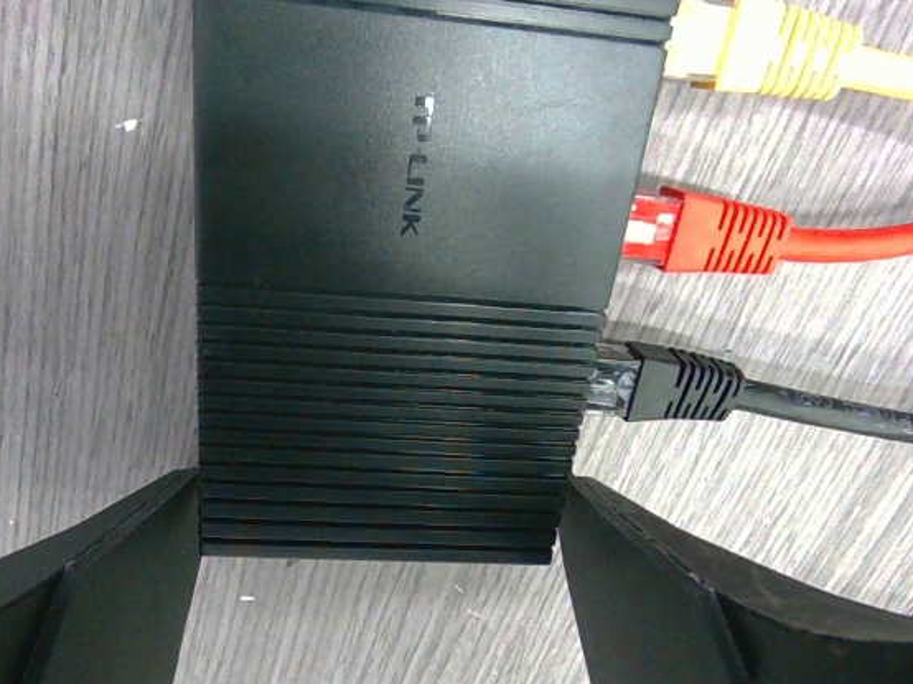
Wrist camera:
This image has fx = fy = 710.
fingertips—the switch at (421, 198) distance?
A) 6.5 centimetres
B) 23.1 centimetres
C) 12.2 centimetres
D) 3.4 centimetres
A) 6.5 centimetres
